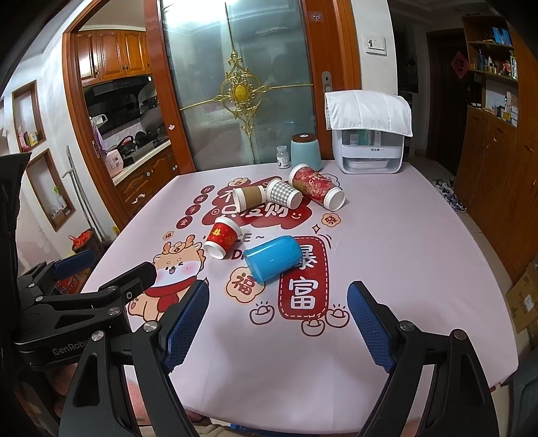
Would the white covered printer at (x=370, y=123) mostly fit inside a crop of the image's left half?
No
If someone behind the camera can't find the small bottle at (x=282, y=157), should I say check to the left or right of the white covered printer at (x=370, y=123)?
Left
